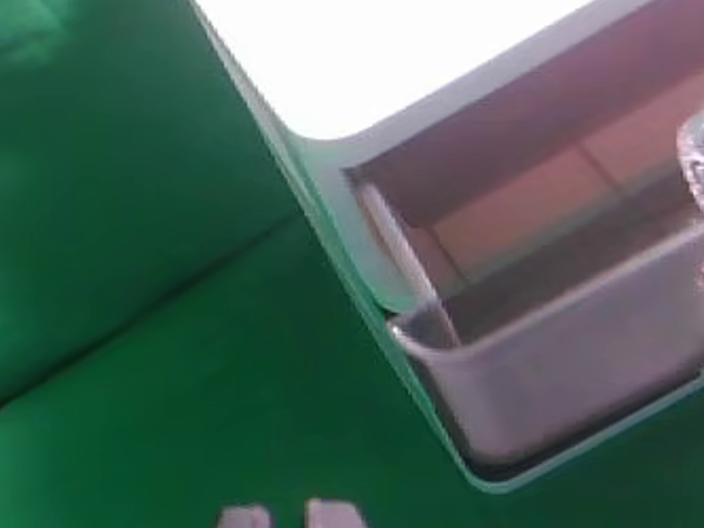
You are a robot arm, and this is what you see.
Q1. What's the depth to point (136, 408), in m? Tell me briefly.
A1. Roughly 0.663 meters from the viewpoint.

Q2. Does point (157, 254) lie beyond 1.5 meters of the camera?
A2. No.

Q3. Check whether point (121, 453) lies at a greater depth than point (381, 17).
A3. Yes.

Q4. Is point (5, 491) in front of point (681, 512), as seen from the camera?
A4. No.

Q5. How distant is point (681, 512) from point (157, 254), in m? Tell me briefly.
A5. That's roughly 0.347 meters.

